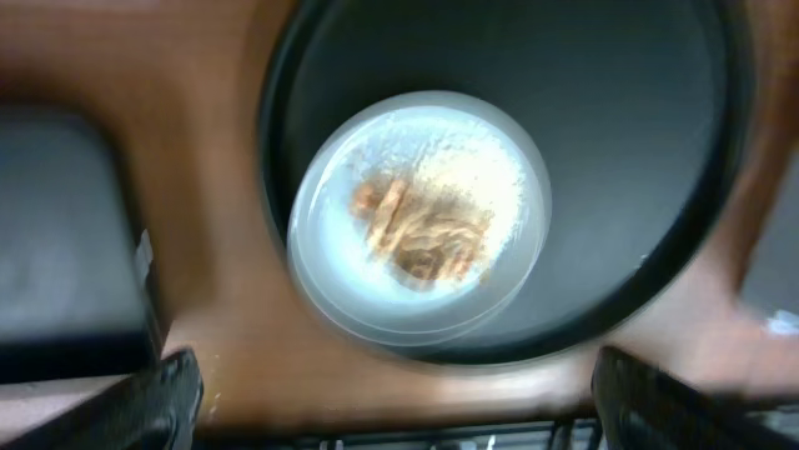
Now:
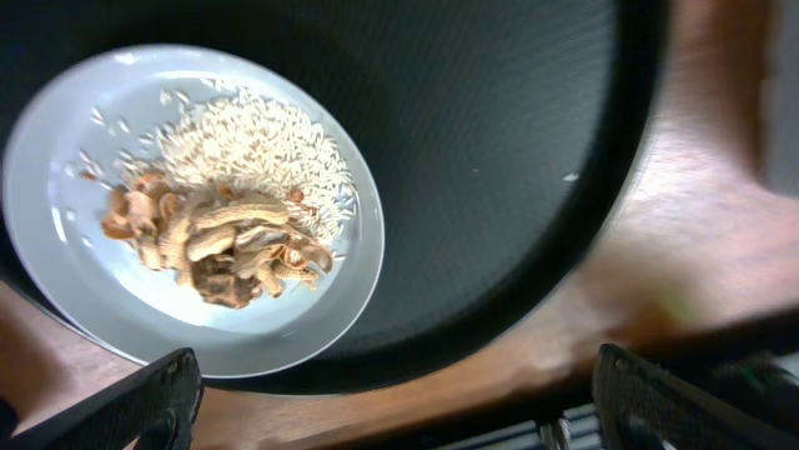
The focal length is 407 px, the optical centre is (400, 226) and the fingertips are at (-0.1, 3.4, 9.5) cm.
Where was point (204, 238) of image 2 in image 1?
[421, 239]
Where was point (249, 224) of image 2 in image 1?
[453, 237]
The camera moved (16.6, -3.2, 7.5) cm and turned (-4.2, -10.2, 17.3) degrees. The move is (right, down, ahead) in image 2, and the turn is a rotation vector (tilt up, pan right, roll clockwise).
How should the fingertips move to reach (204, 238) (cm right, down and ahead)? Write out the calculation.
Same point in image 1: (421, 239)
Lens distortion: small
With the camera's turn undone = (421, 239) rotated by (4.2, 10.2, -17.3) degrees = (493, 191)
Disparity in x = 493 - 204 = 289 px
Pixels from centre = 493 - 400 = 93 px
Depth = (focal length * move right - pixels from centre * move ahead) / disparity = (407 * 16.6 - 93 * 7.5) / 289 = (6756.2 - 697.5) / 289 = 6058.7 / 289 = 21.0 cm
Right of the camera = (x - centre x) * depth / focal length = (204 - 400) * 21.0 / 407 = -10.1 cm
Down from the camera = (y - centre y) * depth / focal length = (238 - 226) * 21.0 / 407 = 0.6 cm
From the fingertips = (right, down, depth) - fingertips = (-10.1, 0.6, 21.0) - (-0.1, 3.4, 9.5) = (-10.0, -2.8, 11.5) cm
Is that point where the fingertips would close? no
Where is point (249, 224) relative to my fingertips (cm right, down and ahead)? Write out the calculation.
Same point in image 1: (453, 237)
Lens distortion: small
With the camera's turn undone = (453, 237) rotated by (4.2, 10.2, -17.3) degrees = (525, 179)
Disparity in x = 525 - 249 = 276 px
Pixels from centre = 525 - 400 = 125 px
Depth = (focal length * move right - pixels from centre * move ahead) / disparity = (407 * 16.6 - 125 * 7.5) / 276 = (6756.2 - 937.5) / 276 = 5818.7 / 276 = 21.1 cm
Right of the camera = (x - centre x) * depth / focal length = (249 - 400) * 21.1 / 407 = -7.8 cm
Down from the camera = (y - centre y) * depth / focal length = (224 - 226) * 21.1 / 407 = -0.1 cm
From the fingertips = (right, down, depth) - fingertips = (-7.8, -0.1, 21.1) - (-0.1, 3.4, 9.5) = (-7.7, -3.5, 11.6) cm
Is that point where the fingertips would close? no
